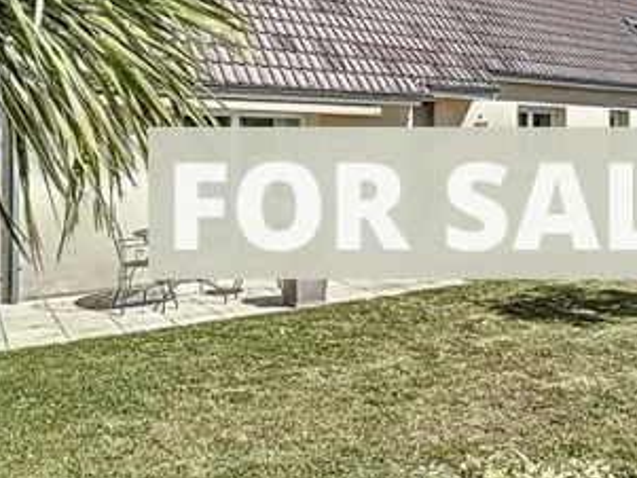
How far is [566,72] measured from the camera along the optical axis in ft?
69.5

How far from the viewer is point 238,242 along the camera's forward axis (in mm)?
15853

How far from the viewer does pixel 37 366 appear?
1137 cm

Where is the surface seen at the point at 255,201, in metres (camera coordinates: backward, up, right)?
(-15.69, 0.76, -1.16)

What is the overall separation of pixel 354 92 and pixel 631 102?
36.1 ft

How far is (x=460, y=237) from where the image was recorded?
16.9 meters

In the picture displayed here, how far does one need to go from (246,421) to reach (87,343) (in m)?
4.45

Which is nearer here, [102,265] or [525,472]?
[525,472]

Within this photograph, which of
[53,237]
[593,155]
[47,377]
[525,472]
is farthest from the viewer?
[593,155]

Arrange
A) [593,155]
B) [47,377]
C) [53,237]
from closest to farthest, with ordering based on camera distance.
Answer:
1. [47,377]
2. [53,237]
3. [593,155]

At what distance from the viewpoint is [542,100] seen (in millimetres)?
21045

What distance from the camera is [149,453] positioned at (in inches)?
323

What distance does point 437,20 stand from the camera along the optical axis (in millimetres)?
20564

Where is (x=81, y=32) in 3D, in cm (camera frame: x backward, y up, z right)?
(-375, 96, -106)

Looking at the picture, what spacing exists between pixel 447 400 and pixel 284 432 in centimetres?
204

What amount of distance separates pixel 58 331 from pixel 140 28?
33.5 feet

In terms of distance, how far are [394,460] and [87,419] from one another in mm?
3630

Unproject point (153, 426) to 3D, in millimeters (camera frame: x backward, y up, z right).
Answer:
(-8967, -2020, -1723)

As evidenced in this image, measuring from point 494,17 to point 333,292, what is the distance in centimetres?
1087

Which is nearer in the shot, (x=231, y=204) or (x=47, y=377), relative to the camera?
(x=47, y=377)

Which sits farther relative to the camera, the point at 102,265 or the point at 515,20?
the point at 515,20

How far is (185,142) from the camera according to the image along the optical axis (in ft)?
26.8

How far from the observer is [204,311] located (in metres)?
14.7
